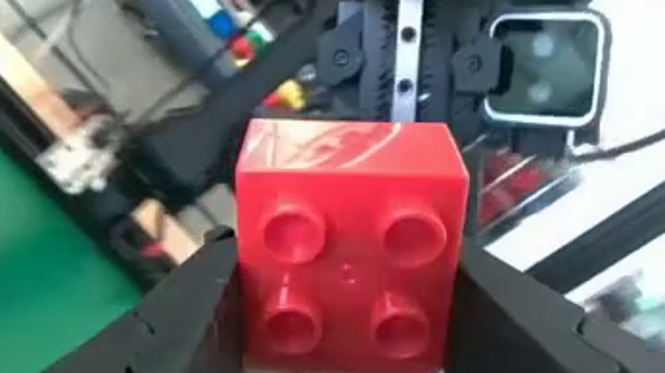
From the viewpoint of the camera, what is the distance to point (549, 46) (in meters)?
0.246

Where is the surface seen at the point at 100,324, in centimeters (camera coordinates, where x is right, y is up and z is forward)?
(-23.6, -14.0, 62.2)

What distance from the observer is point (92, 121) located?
0.788 meters

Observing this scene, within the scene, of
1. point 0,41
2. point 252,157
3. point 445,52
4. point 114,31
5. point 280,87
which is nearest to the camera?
point 252,157

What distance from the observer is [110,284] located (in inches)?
26.63

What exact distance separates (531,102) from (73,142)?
1.994ft

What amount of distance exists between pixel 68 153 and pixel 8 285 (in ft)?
0.649

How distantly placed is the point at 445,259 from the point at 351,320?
0.058 feet

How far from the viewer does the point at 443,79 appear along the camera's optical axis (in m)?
0.245

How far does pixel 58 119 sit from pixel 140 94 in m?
2.478

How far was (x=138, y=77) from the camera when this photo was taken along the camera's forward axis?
3224 mm

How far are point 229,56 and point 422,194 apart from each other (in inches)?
39.42

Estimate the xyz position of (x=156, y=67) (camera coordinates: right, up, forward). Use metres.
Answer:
(-1.026, 0.691, 3.509)

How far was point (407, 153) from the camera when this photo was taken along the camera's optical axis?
0.092 m

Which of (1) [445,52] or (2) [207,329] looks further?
(1) [445,52]

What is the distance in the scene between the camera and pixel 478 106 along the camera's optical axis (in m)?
0.255

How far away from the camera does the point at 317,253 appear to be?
3.51 inches

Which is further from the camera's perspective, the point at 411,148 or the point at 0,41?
the point at 0,41

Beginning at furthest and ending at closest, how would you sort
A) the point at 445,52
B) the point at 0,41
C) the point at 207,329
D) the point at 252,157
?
the point at 0,41 → the point at 445,52 → the point at 252,157 → the point at 207,329

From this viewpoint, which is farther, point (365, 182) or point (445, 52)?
point (445, 52)

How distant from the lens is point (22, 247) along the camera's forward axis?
58.3 cm

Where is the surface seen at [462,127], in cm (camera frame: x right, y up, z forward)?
(5.2, 2.4, 25.6)

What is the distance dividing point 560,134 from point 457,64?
5.0 centimetres
